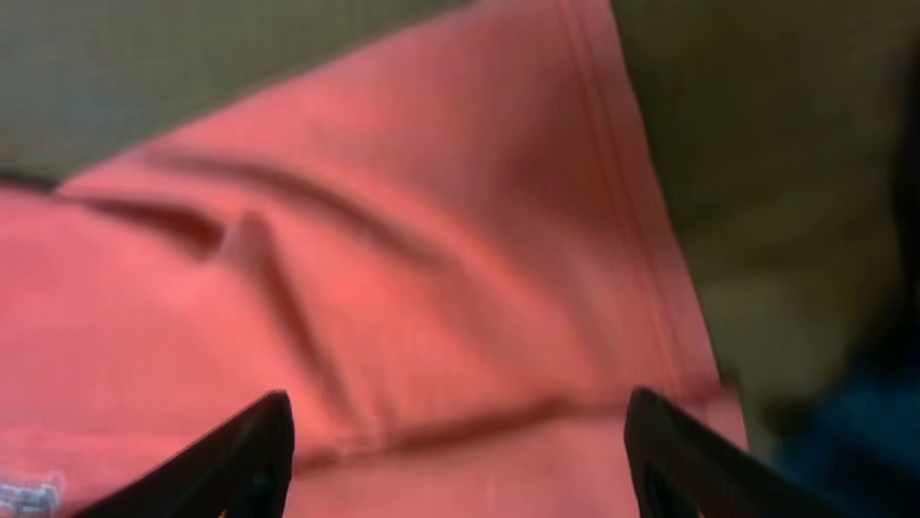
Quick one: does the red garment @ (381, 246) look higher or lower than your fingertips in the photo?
Higher
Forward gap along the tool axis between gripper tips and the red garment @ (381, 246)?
About 12 centimetres
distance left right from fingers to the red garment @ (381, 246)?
Left: 3 centimetres
